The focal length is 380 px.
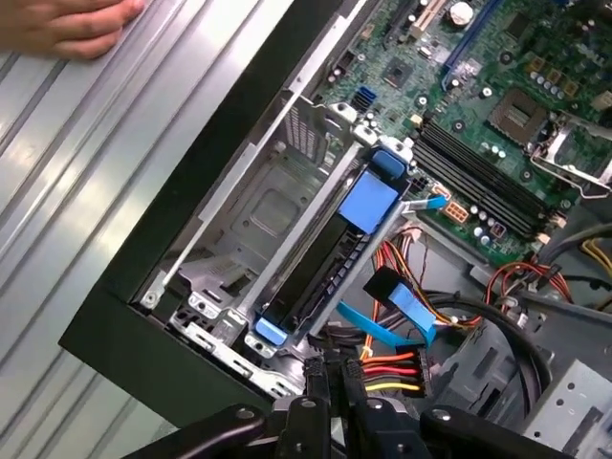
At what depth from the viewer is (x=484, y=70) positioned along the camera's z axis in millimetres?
343

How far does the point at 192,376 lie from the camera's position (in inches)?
7.17

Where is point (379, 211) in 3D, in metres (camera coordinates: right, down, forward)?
(0.038, -0.012, 0.198)

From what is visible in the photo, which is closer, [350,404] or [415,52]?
[350,404]

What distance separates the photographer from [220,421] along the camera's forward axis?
10.2cm

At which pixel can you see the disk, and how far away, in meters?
(323, 273), 0.202 meters

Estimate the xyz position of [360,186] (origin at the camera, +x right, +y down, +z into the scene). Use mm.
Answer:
(28, -25, 198)

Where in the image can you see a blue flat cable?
(379, 331)

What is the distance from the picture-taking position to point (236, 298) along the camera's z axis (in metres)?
0.228

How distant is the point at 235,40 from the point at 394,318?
0.293 m

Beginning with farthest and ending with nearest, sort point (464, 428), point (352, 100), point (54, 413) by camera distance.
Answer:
point (54, 413)
point (352, 100)
point (464, 428)

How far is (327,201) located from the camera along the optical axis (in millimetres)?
208

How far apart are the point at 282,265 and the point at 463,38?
28.5 centimetres

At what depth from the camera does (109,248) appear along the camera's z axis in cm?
36.0

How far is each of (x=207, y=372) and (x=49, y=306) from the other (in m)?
0.267

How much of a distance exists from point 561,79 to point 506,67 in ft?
0.168

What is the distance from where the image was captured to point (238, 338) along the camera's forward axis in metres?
0.200

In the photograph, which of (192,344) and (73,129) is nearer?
(192,344)

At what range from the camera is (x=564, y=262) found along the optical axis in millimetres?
354
